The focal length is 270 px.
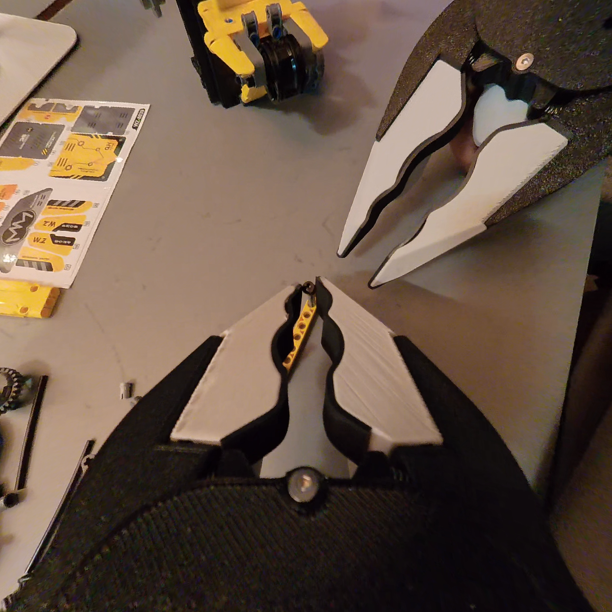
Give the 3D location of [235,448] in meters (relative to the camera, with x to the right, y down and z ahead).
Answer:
(-0.016, 0.033, 0.063)

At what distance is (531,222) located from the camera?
202mm

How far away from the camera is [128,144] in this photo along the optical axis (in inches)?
9.81

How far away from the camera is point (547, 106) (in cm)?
12.1

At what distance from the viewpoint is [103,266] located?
20.8 centimetres

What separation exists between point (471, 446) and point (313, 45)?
225mm

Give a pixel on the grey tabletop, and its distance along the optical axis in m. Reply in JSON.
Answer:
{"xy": [212, 206], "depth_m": 0.222}

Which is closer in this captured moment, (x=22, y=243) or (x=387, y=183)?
(x=387, y=183)

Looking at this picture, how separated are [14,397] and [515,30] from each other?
1.035ft

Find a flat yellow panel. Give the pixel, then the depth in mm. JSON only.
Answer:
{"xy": [17, 302], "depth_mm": 192}

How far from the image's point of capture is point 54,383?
0.178m

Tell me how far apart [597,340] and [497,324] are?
0.057 m

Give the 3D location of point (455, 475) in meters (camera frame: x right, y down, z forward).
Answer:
(0.032, 0.036, 0.056)

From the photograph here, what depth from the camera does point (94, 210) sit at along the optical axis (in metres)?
0.225

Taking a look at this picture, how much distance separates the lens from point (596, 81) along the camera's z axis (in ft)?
0.339

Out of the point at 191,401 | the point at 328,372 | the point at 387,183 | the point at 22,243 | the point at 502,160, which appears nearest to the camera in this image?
the point at 191,401

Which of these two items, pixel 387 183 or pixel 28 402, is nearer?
pixel 387 183

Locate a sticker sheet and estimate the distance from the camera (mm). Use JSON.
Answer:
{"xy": [50, 185], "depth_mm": 237}

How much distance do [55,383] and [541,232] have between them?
1.158 feet

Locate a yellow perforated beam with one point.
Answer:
(298,334)

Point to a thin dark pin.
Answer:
(309, 293)

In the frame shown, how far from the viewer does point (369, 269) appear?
0.644 ft

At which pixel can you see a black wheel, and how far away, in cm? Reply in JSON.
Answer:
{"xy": [281, 69], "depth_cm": 17.1}
